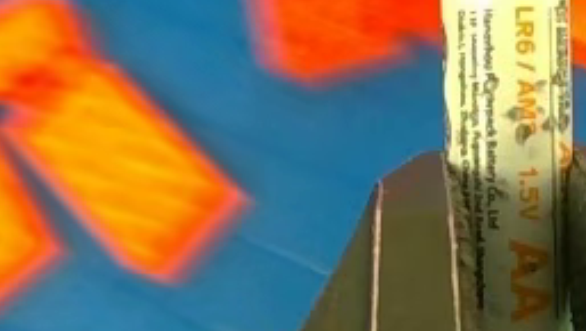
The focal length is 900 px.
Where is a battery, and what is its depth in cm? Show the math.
Location: (502, 46)
Endpoints: (448, 152), (571, 148)
Span in the image = sqrt((571 - 448)^2 + (152 - 148)^2) = 123 px
Physical span ≈ 1.2 cm
Depth = focal length * physical span / span in the image = 900 * 1.2 / 123 = 8.8 cm
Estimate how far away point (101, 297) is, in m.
0.229
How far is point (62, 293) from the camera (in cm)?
23.2
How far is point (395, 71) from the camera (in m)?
0.229
